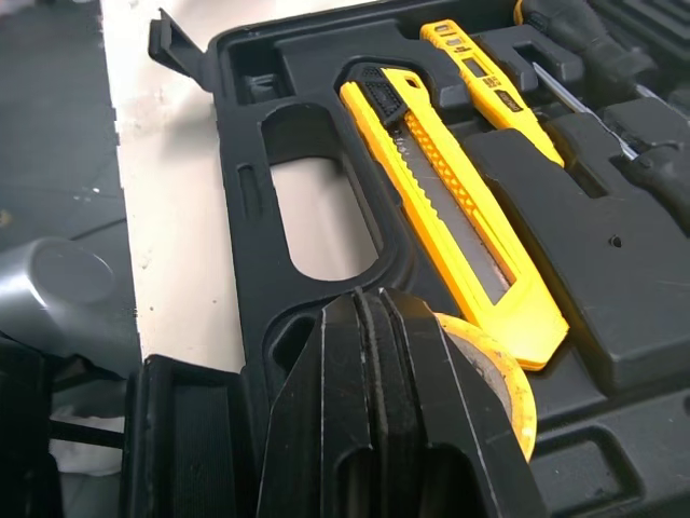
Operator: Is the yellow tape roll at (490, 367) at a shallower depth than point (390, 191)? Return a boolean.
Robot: True
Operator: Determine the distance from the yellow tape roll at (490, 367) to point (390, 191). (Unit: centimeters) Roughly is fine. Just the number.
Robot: 7
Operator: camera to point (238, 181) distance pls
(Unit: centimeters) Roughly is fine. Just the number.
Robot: 14
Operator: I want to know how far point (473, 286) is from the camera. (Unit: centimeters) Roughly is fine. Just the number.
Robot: 12
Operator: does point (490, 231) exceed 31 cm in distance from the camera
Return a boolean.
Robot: False
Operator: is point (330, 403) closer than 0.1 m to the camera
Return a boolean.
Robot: True
